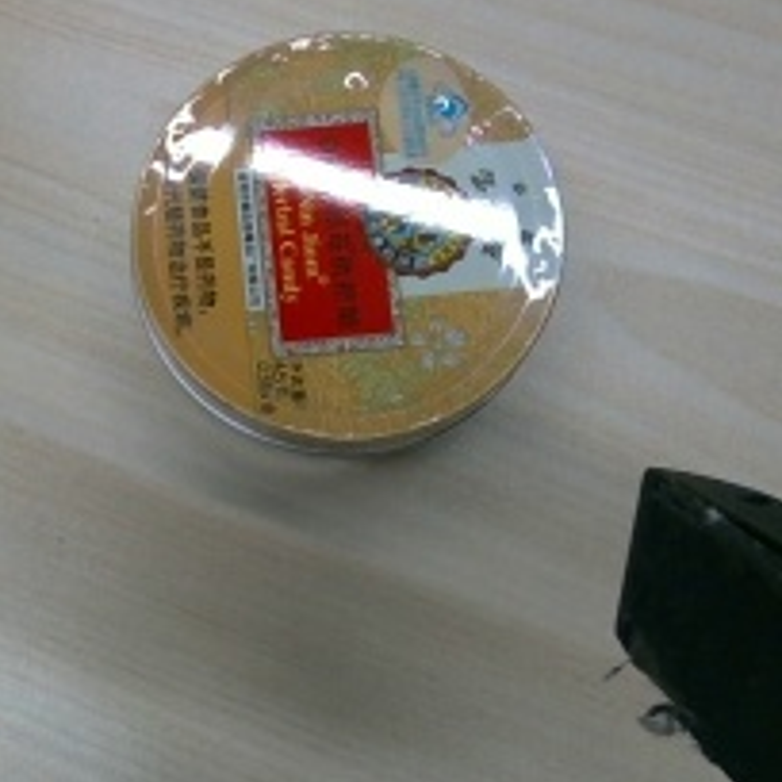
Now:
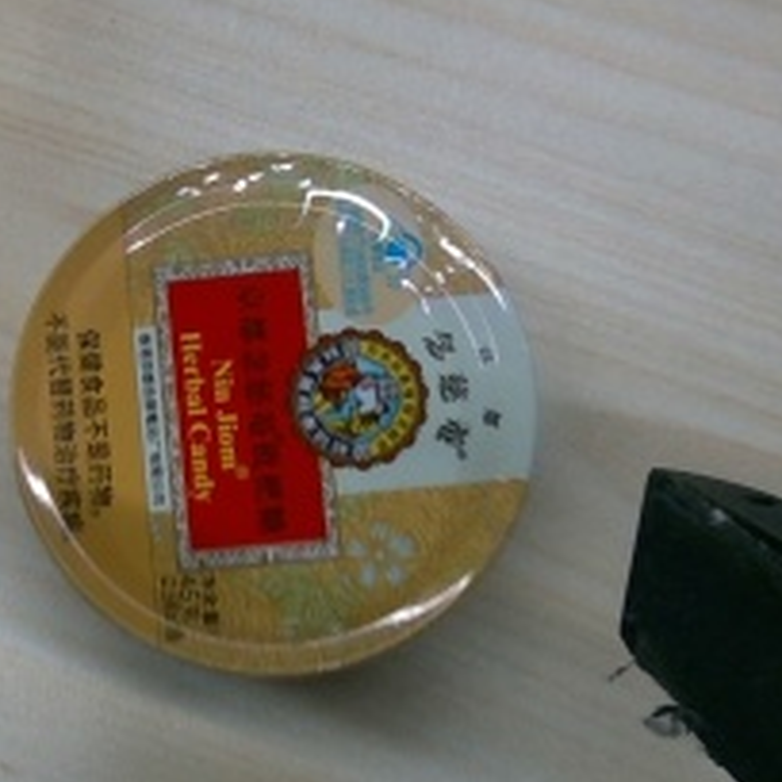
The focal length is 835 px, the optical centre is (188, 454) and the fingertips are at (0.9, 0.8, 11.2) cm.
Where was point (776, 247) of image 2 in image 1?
[753, 133]
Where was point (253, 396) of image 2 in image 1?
[332, 220]
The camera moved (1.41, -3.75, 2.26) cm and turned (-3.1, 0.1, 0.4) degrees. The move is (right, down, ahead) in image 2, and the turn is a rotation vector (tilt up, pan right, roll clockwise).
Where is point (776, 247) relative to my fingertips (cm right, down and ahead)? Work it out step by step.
Match in image 1: (753, 133)
Lens distortion: small
With the camera's turn undone = (753, 133) rotated by (3.1, -0.1, -0.4) degrees = (761, 76)
Shift in y = 76 - 247 = -171 px
Pixels from centre = 76 - 454 = -378 px
Depth = (focal length × move down - pixels from centre × move ahead) / shift = (835 × (-3.75) - (-378) × 2.26) / (-171) = (-3131.25 - (-854.28)) / (-171) = -2276.97 / (-171) = 13.3 cm
Right of the camera = (x - centre x) × depth / focal length = (776 - 188) × 13.3 / 835 = 9.4 cm
Down from the camera = (y - centre y) × depth / focal length = (247 - 454) × 13.3 / 835 = -3.3 cm
From the fingertips = (right, down, depth) - fingertips = (9.4, -3.3, 13.3) - (0.9, 0.8, 11.2) = (8.5, -4.1, 2.1) cm
Would the fingertips close on that exact spot? no
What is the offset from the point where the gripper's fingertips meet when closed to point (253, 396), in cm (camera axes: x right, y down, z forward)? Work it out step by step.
Match in image 1: (332, 220)
Lens distortion: small
With the camera's turn undone = (332, 220) rotated by (3.1, -0.1, -0.4) degrees = (331, 170)
Shift in y = 170 - 396 = -226 px
Pixels from centre = 170 - 454 = -284 px
Depth = (focal length × move down - pixels from centre × move ahead) / shift = (835 × (-3.75) - (-284) × 2.26) / (-226) = (-3131.25 - (-641.84)) / (-226) = -2489.41 / (-226) = 11.0 cm
Right of the camera = (x - centre x) × depth / focal length = (253 - 188) × 11.0 / 835 = 0.9 cm
Down from the camera = (y - centre y) × depth / focal length = (396 - 454) × 11.0 / 835 = -0.8 cm
From the fingertips = (right, down, depth) - fingertips = (0.9, -0.8, 11.0) - (0.9, 0.8, 11.2) = (0.0, -1.6, -0.2) cm
Would the fingertips close on that exact spot? maybe
